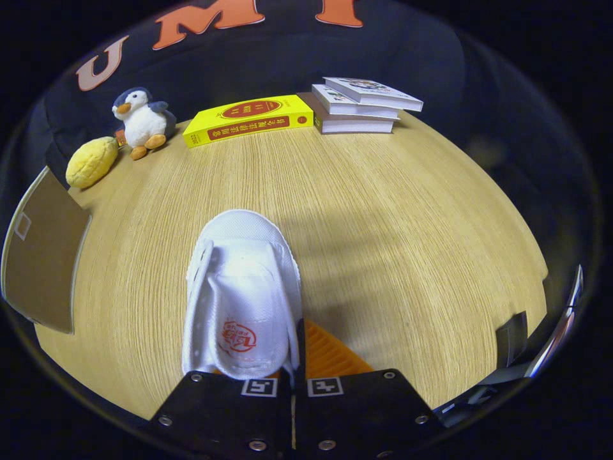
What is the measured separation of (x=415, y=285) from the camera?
0.606ft

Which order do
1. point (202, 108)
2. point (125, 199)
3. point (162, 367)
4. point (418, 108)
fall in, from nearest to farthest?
1. point (162, 367)
2. point (125, 199)
3. point (418, 108)
4. point (202, 108)

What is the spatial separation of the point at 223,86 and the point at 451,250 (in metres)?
0.728

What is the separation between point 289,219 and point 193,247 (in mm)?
114

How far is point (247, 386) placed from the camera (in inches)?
2.40

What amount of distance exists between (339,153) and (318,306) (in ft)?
0.857

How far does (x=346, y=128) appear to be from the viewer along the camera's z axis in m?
0.348

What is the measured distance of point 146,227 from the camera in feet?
0.737

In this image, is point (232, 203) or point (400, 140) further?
point (400, 140)

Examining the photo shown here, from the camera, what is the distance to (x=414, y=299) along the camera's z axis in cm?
17.5

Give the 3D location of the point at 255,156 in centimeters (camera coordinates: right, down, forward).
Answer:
(-7.9, -13.4, 30.7)

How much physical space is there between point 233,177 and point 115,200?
0.807ft

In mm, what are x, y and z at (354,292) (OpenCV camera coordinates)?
(45, 65, 181)

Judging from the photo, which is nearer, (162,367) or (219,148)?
(162,367)

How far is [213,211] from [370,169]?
22.8 cm

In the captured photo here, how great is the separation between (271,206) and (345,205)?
0.088 m

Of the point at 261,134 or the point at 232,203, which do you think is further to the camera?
the point at 261,134

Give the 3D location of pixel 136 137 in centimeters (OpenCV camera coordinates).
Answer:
(-37.9, -25.0, 31.1)

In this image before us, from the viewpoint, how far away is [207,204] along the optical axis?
24.6 centimetres

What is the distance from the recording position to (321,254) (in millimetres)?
205

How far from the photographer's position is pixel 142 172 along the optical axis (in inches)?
12.03

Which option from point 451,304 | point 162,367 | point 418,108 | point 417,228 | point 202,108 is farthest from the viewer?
point 202,108

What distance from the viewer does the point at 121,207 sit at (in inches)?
9.84
